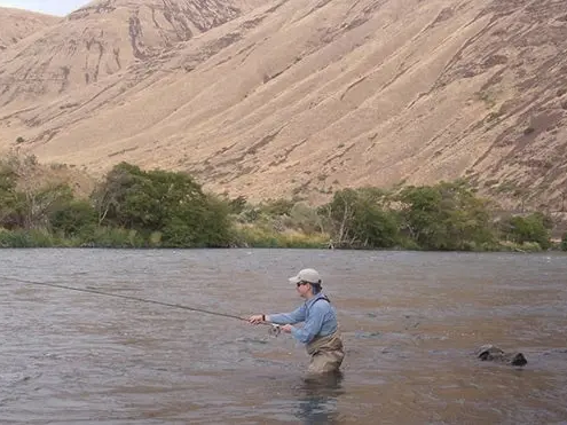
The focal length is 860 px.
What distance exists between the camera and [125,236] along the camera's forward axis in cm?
5071

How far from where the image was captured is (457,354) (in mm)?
14214

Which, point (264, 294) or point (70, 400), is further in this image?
point (264, 294)

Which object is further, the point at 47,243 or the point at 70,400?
the point at 47,243

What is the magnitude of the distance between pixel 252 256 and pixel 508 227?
3065cm

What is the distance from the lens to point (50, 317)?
1737 cm

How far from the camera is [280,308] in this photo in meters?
19.8

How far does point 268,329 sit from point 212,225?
37.6 metres

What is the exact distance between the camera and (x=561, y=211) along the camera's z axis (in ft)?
253

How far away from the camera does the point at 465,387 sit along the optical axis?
37.3ft

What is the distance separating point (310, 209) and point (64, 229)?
71.4ft

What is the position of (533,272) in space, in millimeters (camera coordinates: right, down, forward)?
(10674, 2547, 37180)

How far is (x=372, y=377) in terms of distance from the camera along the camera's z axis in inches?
475

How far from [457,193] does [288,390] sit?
5620 cm

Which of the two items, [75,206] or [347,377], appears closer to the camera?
[347,377]

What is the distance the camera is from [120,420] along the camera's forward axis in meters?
9.07

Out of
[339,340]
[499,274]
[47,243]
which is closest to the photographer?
[339,340]

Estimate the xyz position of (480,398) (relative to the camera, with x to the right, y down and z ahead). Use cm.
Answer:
(244, 230, 1076)

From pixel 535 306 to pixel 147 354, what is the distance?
1220 cm

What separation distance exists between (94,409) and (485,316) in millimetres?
11968

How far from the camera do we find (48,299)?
68.2 ft

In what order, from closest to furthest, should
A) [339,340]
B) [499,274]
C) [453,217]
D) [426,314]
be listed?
[339,340]
[426,314]
[499,274]
[453,217]

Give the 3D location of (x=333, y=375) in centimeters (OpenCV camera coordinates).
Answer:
(69, 223, 1189)
